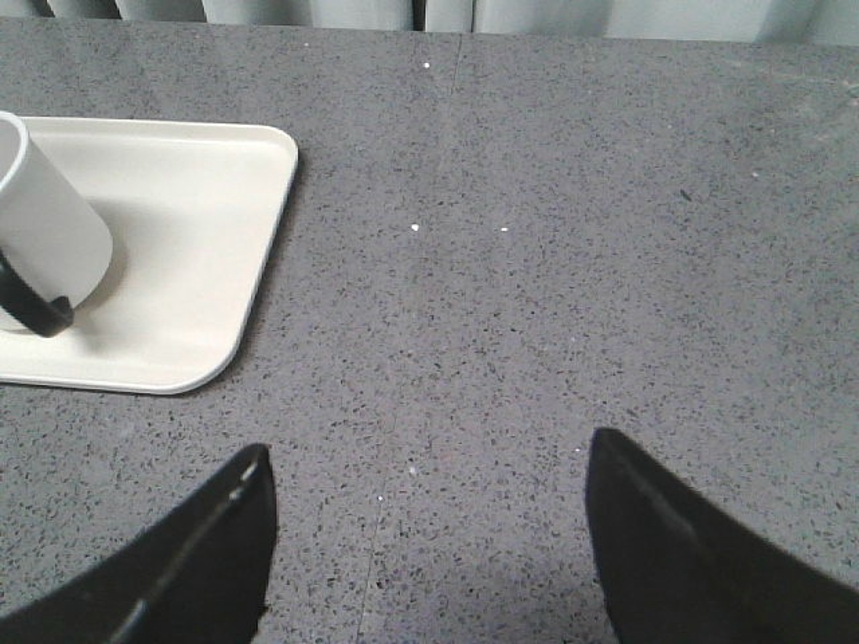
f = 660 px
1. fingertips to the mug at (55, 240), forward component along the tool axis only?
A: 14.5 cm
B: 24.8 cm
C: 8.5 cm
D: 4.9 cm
B
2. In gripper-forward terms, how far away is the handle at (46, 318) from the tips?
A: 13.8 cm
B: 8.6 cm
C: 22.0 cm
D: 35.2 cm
C
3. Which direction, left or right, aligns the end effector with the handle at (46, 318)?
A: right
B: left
B
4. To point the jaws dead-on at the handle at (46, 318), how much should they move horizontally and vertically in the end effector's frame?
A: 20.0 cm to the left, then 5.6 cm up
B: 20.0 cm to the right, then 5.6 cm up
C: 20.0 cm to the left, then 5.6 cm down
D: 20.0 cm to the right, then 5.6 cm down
C
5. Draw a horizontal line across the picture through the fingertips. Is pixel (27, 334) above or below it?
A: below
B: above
B
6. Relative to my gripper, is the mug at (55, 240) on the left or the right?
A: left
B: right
A
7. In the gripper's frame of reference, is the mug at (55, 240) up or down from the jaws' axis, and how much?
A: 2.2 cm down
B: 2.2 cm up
A
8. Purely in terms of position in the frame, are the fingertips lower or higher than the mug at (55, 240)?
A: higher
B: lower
B
